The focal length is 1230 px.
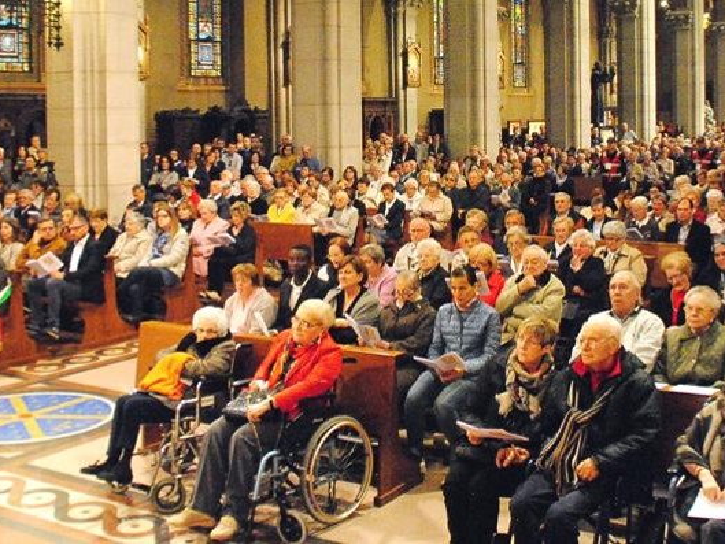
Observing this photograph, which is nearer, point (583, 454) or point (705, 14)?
point (583, 454)

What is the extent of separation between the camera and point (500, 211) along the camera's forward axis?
16.3 metres

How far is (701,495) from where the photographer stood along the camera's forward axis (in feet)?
17.2

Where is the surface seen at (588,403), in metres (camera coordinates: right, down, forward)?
(1.07, 0.62, 5.76)

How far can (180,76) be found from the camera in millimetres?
26489

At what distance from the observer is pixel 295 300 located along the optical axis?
9.07 meters

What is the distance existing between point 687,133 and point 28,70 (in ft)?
68.6

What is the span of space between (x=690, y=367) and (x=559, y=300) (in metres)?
1.66

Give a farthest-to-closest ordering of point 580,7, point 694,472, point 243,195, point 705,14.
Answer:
1. point 705,14
2. point 580,7
3. point 243,195
4. point 694,472

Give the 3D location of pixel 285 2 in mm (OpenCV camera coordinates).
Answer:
(-1654, -5856, 26904)

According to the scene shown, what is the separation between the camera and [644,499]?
5825 millimetres

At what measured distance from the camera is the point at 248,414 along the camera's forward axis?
6.66 metres

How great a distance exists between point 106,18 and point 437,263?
8389 mm

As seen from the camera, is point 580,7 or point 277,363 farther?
point 580,7

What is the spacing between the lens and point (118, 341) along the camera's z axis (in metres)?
12.2

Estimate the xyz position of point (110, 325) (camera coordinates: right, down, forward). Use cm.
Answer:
(-244, 52, 1219)

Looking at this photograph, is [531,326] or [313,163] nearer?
[531,326]

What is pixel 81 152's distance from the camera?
52.1 feet

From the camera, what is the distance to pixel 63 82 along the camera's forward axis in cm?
1580

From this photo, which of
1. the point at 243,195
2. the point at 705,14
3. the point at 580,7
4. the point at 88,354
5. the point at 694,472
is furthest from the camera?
the point at 705,14

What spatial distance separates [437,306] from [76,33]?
8750 mm

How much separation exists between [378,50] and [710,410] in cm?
2671

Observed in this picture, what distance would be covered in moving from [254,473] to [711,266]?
14.9 feet
